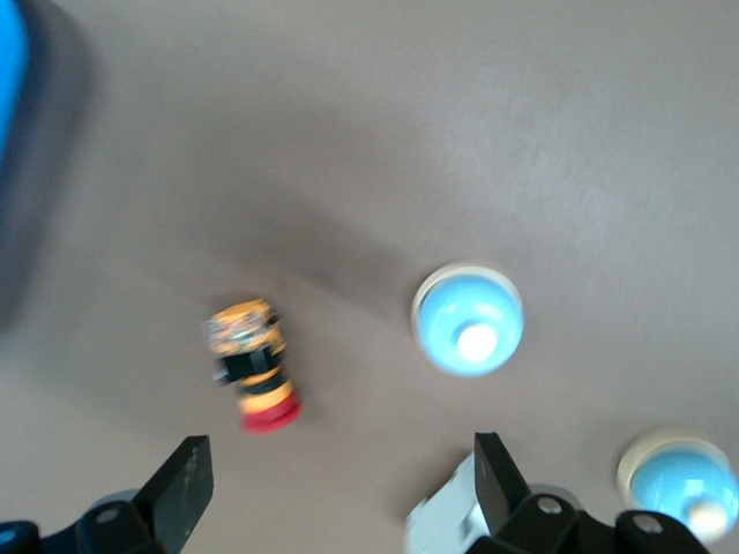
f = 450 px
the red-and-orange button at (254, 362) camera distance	26.3cm
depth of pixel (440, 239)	26.3cm
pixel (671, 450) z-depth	28.0cm
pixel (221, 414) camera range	31.0cm
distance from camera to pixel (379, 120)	24.5cm
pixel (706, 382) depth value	27.9cm
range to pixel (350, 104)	24.3cm
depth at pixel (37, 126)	25.9cm
